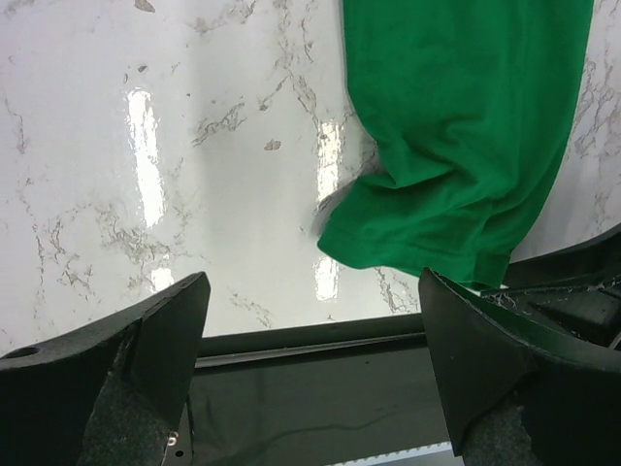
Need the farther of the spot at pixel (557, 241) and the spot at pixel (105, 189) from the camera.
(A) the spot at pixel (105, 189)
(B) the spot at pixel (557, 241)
B

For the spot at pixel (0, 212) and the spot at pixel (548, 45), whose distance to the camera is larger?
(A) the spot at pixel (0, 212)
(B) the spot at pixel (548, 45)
B

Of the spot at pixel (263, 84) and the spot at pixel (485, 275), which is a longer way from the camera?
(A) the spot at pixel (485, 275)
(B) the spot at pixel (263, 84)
A

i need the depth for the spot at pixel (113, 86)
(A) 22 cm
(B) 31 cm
A

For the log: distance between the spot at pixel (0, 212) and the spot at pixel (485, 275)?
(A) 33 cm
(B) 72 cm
A

